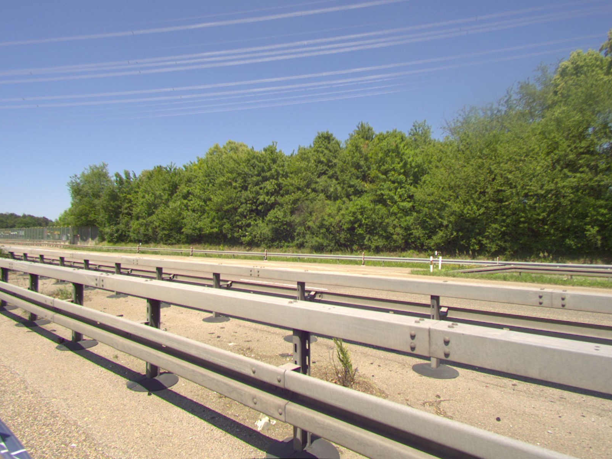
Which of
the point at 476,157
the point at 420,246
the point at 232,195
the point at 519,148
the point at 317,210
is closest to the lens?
the point at 519,148

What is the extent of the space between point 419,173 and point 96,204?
46223mm

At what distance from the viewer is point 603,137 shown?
25611 mm

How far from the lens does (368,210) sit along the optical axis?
36.3m

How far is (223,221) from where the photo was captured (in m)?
44.6

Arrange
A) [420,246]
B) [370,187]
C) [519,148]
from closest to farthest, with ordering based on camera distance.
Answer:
[519,148] < [420,246] < [370,187]

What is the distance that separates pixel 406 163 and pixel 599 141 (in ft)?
48.2

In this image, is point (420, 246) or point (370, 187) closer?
point (420, 246)

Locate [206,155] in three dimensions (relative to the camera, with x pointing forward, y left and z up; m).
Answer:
(65.97, 17.37, 12.65)

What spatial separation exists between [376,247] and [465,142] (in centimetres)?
1164

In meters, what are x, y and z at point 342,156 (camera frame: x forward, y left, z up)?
(40.04, -3.83, 7.40)

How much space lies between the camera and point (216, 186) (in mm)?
47106

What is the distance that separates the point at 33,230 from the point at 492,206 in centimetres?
8584

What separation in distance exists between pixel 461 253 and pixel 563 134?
11.1 m

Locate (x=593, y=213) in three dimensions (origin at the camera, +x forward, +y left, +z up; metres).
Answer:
(27.80, -20.27, 1.13)

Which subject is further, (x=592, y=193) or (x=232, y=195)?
(x=232, y=195)

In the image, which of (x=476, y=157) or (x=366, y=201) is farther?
(x=366, y=201)

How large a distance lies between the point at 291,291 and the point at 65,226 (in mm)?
79249

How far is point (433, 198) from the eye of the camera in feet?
111

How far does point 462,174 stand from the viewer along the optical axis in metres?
30.8

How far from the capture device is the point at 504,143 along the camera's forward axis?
30.9m

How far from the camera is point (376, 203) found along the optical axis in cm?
3741

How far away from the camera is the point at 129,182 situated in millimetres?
58165
